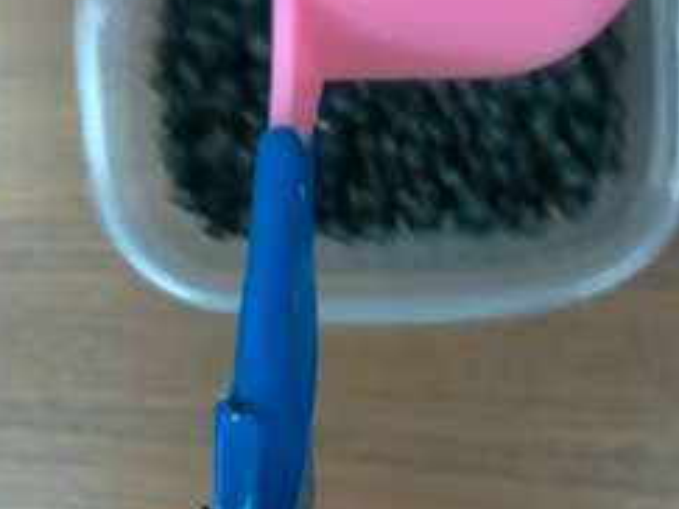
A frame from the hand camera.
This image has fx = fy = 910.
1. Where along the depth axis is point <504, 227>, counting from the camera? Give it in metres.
The camera is separated from point <504, 227> by 0.274 m.
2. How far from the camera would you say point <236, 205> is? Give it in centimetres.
Point <236, 205> has a depth from the camera of 27.2 cm.
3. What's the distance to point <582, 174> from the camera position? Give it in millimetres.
Along the camera's viewing axis, point <582, 174> is 264 mm out.
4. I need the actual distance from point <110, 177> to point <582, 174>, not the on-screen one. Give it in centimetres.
A straight line from point <110, 177> to point <582, 174> would be 13.3 cm long.
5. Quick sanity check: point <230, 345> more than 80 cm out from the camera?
No.
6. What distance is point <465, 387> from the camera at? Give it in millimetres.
The z-distance from the camera to point <465, 387> is 325 mm.
